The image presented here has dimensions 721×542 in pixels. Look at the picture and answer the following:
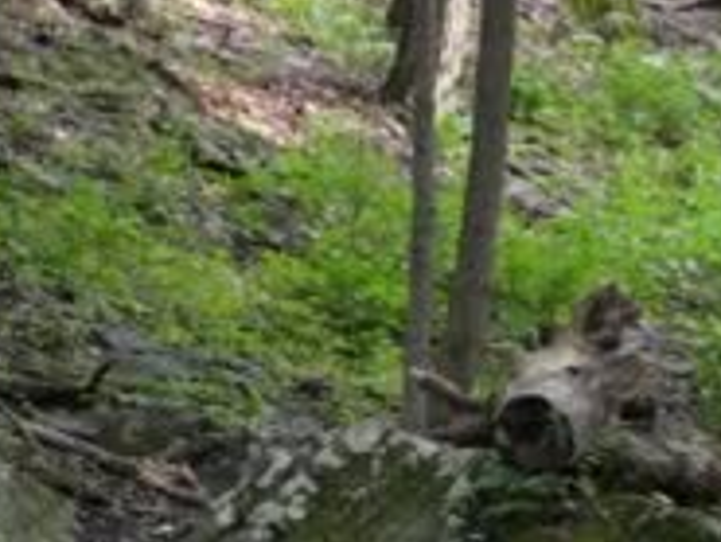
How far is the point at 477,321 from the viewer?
10.4 meters

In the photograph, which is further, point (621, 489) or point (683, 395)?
point (683, 395)

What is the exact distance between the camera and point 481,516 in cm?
772

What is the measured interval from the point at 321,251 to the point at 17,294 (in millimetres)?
3261

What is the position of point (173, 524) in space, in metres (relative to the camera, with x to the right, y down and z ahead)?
(-0.69, 0.93, 8.84)

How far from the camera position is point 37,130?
14.6 metres

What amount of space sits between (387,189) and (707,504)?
7978 millimetres

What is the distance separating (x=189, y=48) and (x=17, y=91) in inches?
129

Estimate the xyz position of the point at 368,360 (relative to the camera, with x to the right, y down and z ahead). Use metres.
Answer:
(0.04, 0.45, 12.16)

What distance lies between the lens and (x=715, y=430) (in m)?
11.6

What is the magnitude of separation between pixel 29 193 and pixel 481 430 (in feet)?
18.1

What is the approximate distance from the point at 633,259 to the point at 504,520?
25.1 ft

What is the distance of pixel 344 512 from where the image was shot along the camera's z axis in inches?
315

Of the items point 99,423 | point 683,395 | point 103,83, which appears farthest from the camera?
point 103,83

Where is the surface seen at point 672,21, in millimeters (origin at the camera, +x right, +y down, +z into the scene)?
(3320, -2651, 25631)

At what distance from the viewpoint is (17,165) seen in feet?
44.3

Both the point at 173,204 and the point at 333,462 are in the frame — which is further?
the point at 173,204

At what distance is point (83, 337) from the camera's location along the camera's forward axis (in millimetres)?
10638

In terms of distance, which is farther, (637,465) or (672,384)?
(672,384)

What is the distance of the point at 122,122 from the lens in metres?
15.6

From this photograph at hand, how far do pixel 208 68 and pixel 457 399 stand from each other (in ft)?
33.1

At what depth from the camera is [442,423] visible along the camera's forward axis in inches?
382

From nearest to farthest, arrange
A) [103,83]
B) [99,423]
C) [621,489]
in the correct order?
[621,489] → [99,423] → [103,83]
